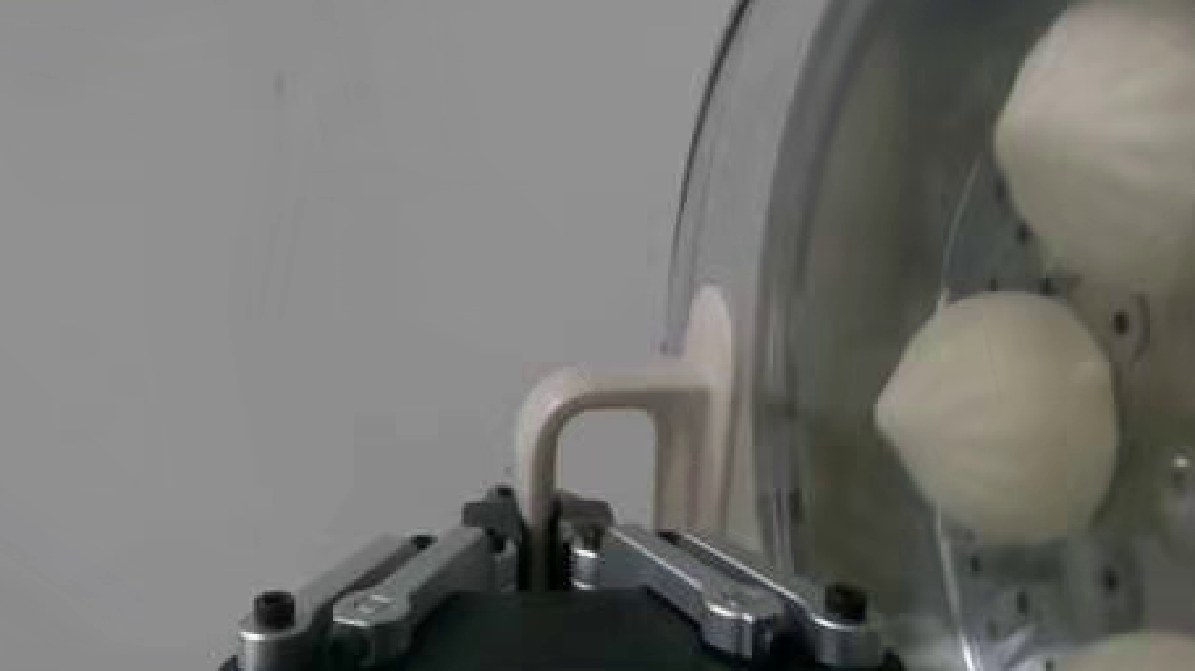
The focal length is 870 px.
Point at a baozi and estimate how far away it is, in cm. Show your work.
Location: (999, 418)
Edge pixels: (928, 501), (1093, 336)
Apparent size = sqrt((1093 - 928)^2 + (501 - 336)^2) = 233 px
Physical size ≈ 7.0 cm
Depth = focal length * physical size / apparent size = 870 * 7.0 / 233 = 26.1 cm
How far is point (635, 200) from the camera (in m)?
0.50
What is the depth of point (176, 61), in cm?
50.5
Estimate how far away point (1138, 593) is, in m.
0.24
